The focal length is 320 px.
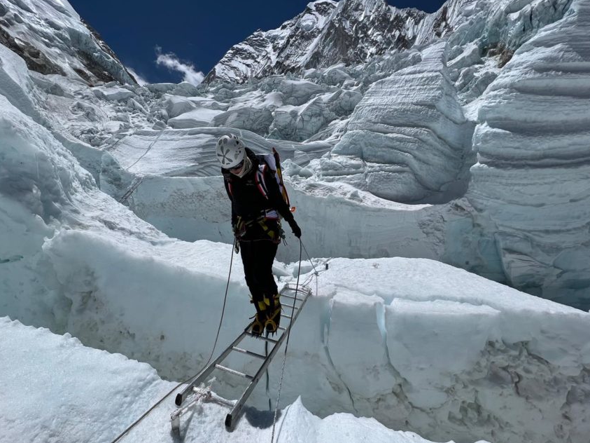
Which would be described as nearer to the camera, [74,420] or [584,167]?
[74,420]

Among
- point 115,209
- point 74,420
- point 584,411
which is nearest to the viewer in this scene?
point 74,420

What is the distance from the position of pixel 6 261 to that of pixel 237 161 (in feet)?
10.3

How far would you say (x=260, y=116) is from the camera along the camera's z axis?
14.3 meters

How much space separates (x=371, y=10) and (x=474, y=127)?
41.1 m

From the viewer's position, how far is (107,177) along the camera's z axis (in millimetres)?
9124

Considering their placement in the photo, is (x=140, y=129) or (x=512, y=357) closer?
(x=512, y=357)

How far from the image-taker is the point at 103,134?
12.1 meters

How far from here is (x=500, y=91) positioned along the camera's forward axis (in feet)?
23.2

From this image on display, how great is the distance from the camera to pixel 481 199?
6783 mm

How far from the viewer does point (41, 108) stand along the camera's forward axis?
11636 mm

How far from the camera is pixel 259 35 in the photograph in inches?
2423

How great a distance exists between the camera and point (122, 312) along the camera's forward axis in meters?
3.44

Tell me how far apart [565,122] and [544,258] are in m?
2.59

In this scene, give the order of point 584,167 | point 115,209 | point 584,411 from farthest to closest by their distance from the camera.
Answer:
1. point 584,167
2. point 115,209
3. point 584,411

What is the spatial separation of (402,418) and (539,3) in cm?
1286

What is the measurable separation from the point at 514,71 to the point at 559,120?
1457 mm

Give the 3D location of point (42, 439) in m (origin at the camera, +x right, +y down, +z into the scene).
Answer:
(-1.12, 0.96, 1.31)

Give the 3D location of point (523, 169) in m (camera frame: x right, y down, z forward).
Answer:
(4.33, -0.99, 6.39)

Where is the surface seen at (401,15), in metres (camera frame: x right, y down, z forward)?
(12.42, -24.39, 39.12)

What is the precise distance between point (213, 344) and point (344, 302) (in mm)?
1494

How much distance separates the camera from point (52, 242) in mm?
3413
